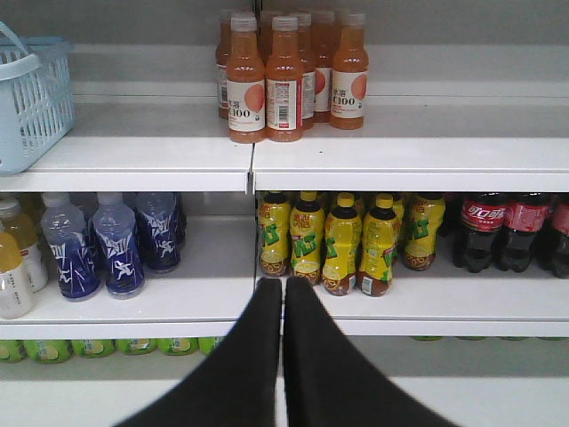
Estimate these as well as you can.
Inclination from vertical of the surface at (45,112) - 7°
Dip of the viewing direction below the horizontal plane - 32°
